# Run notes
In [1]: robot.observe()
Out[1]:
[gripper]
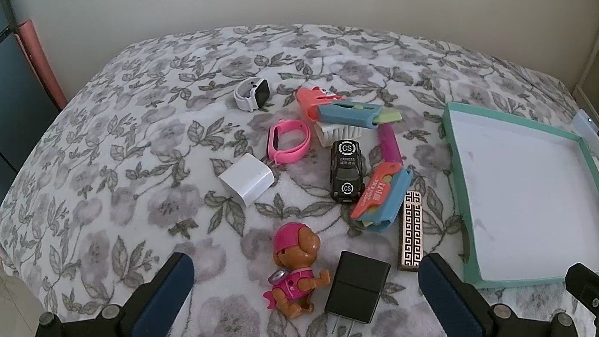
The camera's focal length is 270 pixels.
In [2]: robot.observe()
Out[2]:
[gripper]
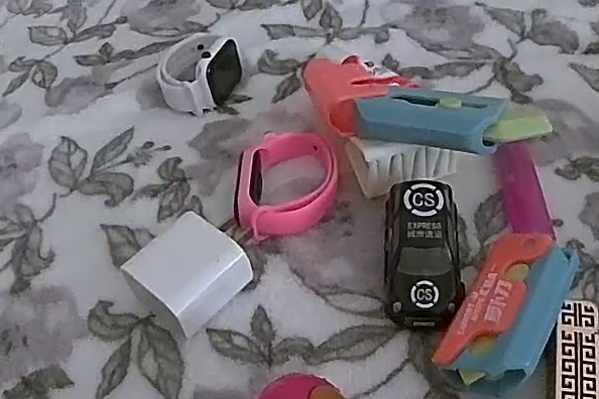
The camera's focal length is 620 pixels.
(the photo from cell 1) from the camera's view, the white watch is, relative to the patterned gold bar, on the left.
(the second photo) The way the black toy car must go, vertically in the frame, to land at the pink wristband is up.
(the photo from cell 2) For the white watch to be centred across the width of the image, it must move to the right.
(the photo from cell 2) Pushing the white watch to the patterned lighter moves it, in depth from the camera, closer
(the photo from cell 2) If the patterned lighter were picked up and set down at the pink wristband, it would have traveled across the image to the left.
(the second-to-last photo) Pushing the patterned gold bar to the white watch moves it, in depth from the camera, farther
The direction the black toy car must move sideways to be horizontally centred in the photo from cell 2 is left.
